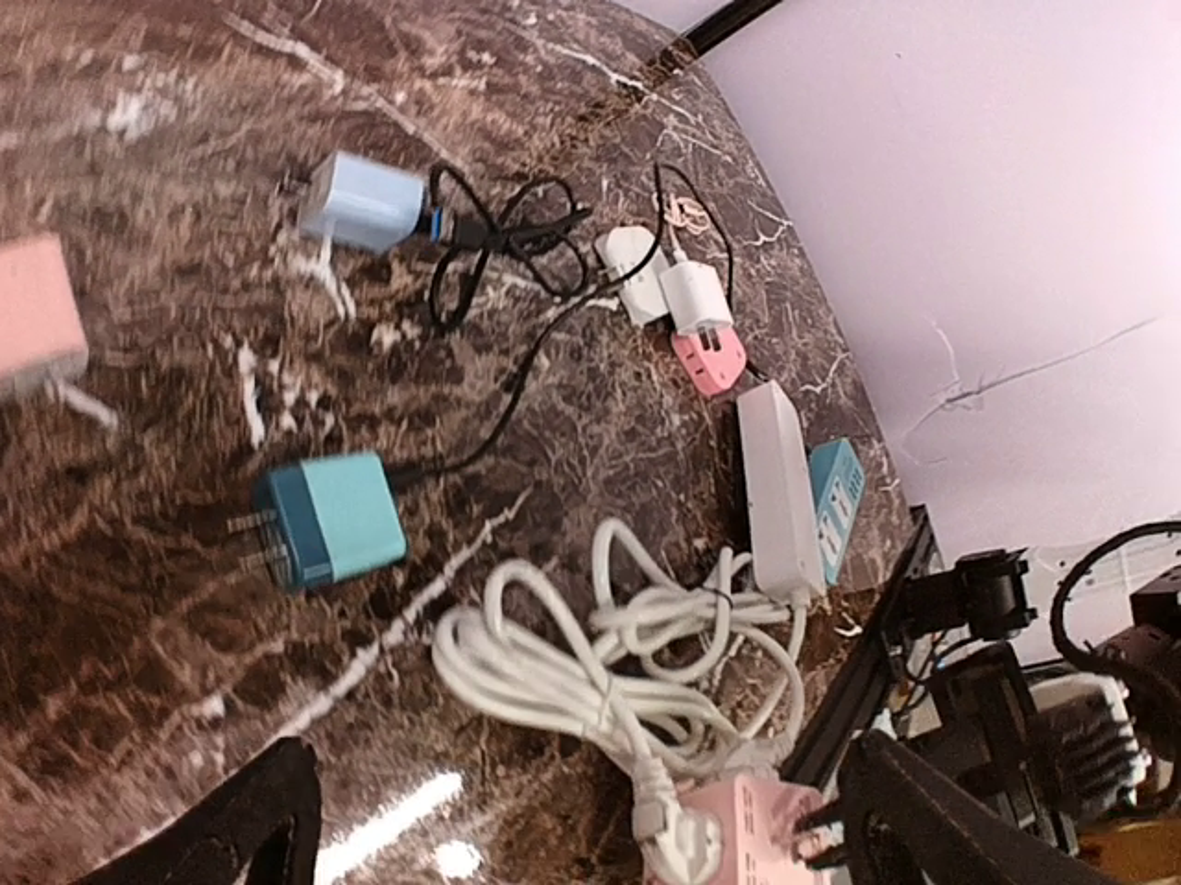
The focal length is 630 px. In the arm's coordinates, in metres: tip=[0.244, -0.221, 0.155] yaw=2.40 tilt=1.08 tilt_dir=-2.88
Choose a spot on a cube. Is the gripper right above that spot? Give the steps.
Cube: at (748, 821)
Spot straight below the gripper: (283, 729)
Offset right in the image: about 0.157 m
Offset up in the image: about -0.038 m
Image right, in the arm's axes = (cos(yaw), sin(yaw)) = (cos(2.40), sin(2.40)) = (-0.737, 0.675)
Image up, in the arm's axes = (-sin(yaw), cos(yaw)) = (-0.675, -0.737)
Move = offset right * image right + offset up * image up = 0.157 * (-0.737, 0.675) + (-0.038) * (-0.675, -0.737) = (-0.090, 0.134) m
Goal = tip + move = (0.244, -0.221) + (-0.090, 0.134) = (0.154, -0.087) m
Distance to move = sqrt((-0.090)^2 + 0.134^2) = 0.161 m
Lined up (within 0.02 m)? 0.161 >= 0.02, so no
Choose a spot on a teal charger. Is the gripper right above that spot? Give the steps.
Teal charger: at (333, 520)
Spot straight below the gripper: (283, 729)
Offset right in the image: about 0.002 m
Offset up in the image: about 0.072 m
Image right, in the arm's axes = (cos(yaw), sin(yaw)) = (cos(2.40), sin(2.40)) = (-0.737, 0.675)
Image up, in the arm's axes = (-sin(yaw), cos(yaw)) = (-0.675, -0.737)
Move = offset right * image right + offset up * image up = 0.002 * (-0.737, 0.675) + 0.072 * (-0.675, -0.737) = (-0.050, -0.052) m
Goal = tip + move = (0.244, -0.221) + (-0.050, -0.052) = (0.194, -0.273) m
Distance to move = sqrt((-0.050)^2 + (-0.052)^2) = 0.072 m
Lined up (within 0.02 m)? 0.072 >= 0.02, so no
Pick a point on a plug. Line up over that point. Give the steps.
Plug: at (681, 845)
Spot straight below the gripper: (283, 729)
Offset right in the image: about 0.133 m
Offset up in the image: about -0.044 m
Image right, in the arm's axes = (cos(yaw), sin(yaw)) = (cos(2.40), sin(2.40)) = (-0.737, 0.675)
Image up, in the arm's axes = (-sin(yaw), cos(yaw)) = (-0.675, -0.737)
Move = offset right * image right + offset up * image up = 0.133 * (-0.737, 0.675) + (-0.044) * (-0.675, -0.737) = (-0.068, 0.122) m
Goal = tip + move = (0.244, -0.221) + (-0.068, 0.122) = (0.176, -0.099) m
Distance to move = sqrt((-0.068)^2 + 0.122^2) = 0.140 m
Lined up already (within 0.02 m)? 0.140 >= 0.02, so no
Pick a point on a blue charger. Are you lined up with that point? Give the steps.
Blue charger: at (360, 200)
Spot straight below the gripper: (283, 729)
Offset right in the image: about -0.018 m (as if seen from straight overhead; perspective puts the point's pixel right of the landing spot)
Offset up in the image: about 0.195 m
Image right, in the arm's axes = (cos(yaw), sin(yaw)) = (cos(2.40), sin(2.40)) = (-0.737, 0.675)
Image up, in the arm's axes = (-sin(yaw), cos(yaw)) = (-0.675, -0.737)
Move = offset right * image right + offset up * image up = -0.018 * (-0.737, 0.675) + 0.195 * (-0.675, -0.737) = (-0.118, -0.156) m
Goal = tip + move = (0.244, -0.221) + (-0.118, -0.156) = (0.126, -0.377) m
Distance to move = sqrt((-0.118)^2 + (-0.156)^2) = 0.196 m
Lined up (within 0.02 m)? 0.196 >= 0.02, so no
